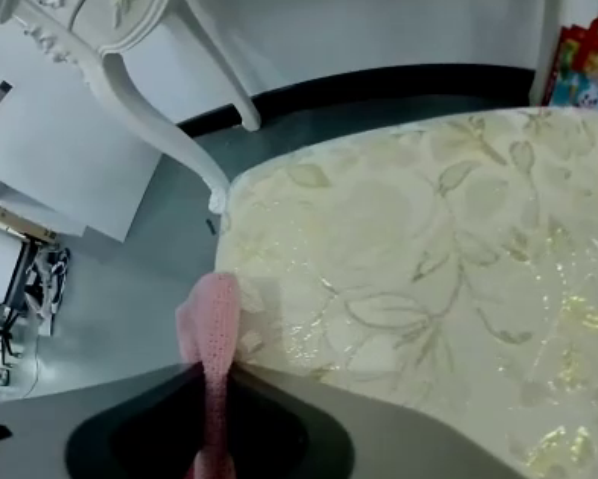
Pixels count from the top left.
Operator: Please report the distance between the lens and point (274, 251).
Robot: 4.6 in.
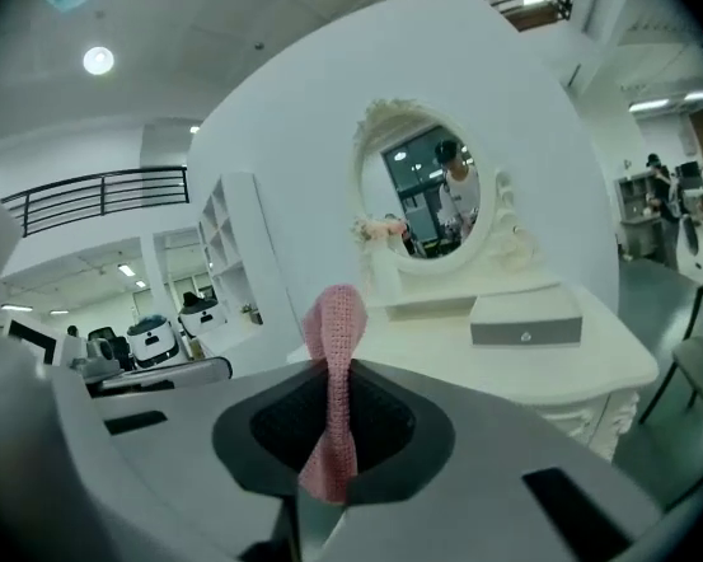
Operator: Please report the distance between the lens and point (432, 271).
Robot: 26.8 in.
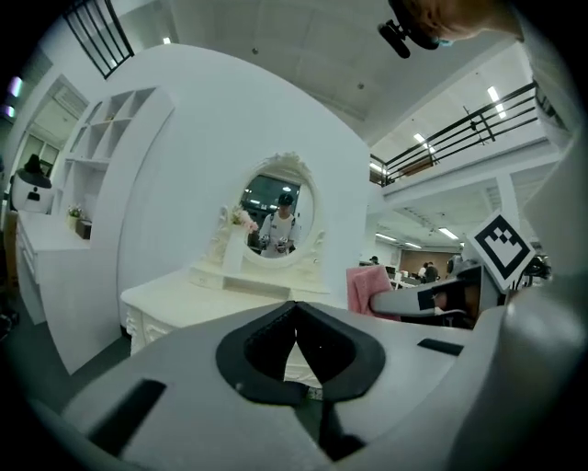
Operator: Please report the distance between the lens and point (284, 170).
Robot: 33.2 in.
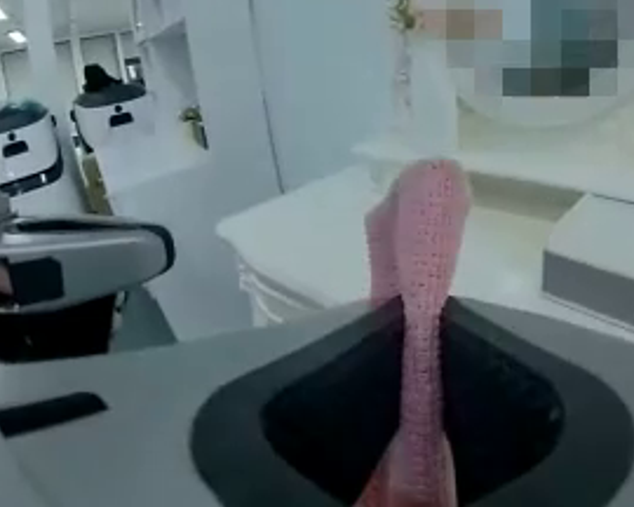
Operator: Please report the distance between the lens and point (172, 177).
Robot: 48.5 in.
